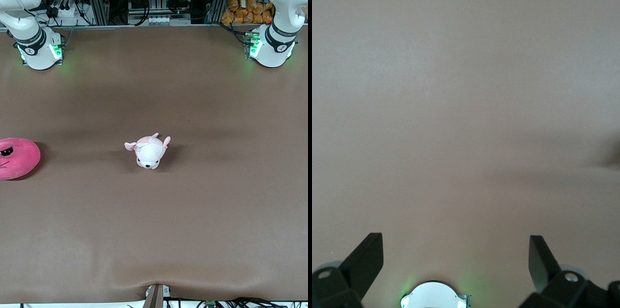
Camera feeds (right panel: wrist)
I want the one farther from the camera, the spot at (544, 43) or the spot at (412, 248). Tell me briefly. The spot at (412, 248), by depth.
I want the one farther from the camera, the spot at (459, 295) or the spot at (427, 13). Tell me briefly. The spot at (459, 295), by depth.
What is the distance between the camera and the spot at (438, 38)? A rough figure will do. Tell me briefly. Somewhere near 551 mm.
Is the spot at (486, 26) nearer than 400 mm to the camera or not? Nope.
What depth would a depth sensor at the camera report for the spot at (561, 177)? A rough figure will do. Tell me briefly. Roughly 615 mm from the viewpoint.
